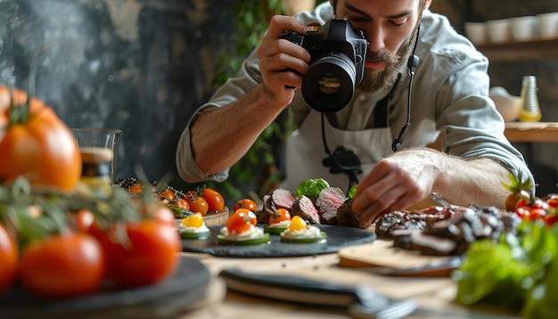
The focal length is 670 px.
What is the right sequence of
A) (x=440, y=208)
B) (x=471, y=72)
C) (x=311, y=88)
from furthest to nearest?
(x=471, y=72), (x=311, y=88), (x=440, y=208)

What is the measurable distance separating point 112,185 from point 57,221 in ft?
2.44

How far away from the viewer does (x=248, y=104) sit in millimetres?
2131

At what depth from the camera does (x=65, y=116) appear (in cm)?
313

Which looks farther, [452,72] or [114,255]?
[452,72]

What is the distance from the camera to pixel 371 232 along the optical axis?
1331 mm

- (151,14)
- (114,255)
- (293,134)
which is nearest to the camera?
(114,255)

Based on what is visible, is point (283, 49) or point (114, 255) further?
point (283, 49)

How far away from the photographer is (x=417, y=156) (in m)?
1.58

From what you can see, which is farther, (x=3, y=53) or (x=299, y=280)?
(x=3, y=53)

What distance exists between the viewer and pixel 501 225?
3.36ft

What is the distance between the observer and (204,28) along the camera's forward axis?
12.4 feet

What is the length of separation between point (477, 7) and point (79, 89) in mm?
2624

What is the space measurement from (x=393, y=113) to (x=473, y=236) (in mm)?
1395

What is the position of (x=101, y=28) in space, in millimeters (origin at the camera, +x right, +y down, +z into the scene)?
(-856, -633, 3207)

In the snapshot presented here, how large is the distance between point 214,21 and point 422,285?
3.14 metres

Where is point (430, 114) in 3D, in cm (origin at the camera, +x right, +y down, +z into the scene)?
(52, -16, 230)

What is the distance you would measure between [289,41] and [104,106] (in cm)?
176

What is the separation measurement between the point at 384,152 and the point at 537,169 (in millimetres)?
2063

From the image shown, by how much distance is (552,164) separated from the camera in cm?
403

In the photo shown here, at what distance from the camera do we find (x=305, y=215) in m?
1.42

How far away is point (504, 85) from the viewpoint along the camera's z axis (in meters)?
4.21

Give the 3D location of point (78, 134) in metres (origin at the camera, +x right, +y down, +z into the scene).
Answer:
(-0.40, -0.05, 1.33)
